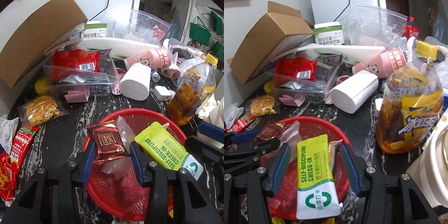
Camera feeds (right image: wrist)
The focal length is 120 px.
measured depth of the yellow-green sachet at x=313, y=167: 15.1 cm
pixel x=264, y=104 camera range: 31.9 cm
depth reading for the tea bottle at x=412, y=109: 13.5 cm
pixel x=251, y=169 distance from viewpoint: 8.6 cm
